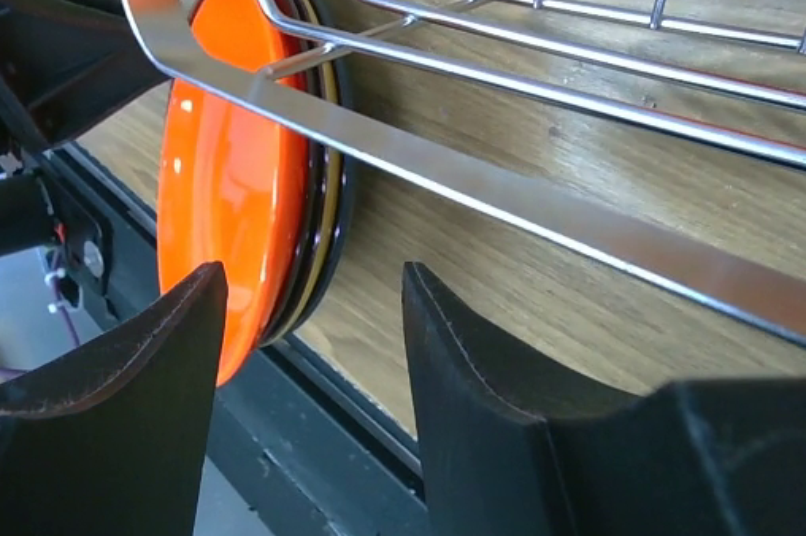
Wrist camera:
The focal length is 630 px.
<question>Do I correct left or right to get aligned with the dish rack at (x=789, y=306)?
(A) left (B) right</question>
<answer>(B) right</answer>
